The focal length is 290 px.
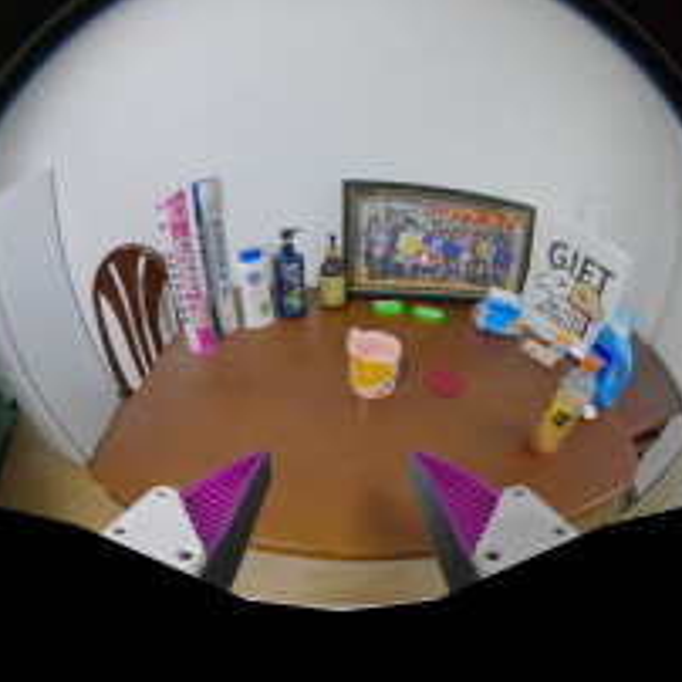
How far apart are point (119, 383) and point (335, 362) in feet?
2.926

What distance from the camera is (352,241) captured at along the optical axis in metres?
0.808

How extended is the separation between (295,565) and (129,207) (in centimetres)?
162.4

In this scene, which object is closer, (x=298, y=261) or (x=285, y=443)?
(x=285, y=443)

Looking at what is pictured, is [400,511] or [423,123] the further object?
[423,123]

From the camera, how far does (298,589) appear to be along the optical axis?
94.2cm

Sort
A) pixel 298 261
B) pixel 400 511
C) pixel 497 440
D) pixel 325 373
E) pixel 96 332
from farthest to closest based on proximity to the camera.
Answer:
1. pixel 96 332
2. pixel 298 261
3. pixel 325 373
4. pixel 497 440
5. pixel 400 511

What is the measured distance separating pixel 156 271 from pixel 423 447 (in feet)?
2.973

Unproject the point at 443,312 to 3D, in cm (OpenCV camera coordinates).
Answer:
(30.6, -8.6, 84.1)

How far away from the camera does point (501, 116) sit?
24.08 inches

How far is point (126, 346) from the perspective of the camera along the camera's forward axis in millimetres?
910

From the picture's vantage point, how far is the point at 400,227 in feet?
2.613

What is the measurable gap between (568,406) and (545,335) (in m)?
0.481

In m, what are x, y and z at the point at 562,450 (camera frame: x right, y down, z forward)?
(0.433, 0.214, 0.422)

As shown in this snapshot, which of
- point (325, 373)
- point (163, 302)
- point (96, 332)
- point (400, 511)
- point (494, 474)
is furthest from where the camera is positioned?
point (96, 332)

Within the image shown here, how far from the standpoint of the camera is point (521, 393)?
0.561 metres

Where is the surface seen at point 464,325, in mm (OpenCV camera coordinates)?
(347, -43, 782)

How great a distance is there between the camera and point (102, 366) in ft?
3.600

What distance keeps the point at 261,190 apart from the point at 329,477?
2.594ft

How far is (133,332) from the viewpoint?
33.86 inches

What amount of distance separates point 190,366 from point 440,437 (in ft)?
1.852

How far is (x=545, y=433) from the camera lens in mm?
396

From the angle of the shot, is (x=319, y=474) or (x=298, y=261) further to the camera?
(x=298, y=261)
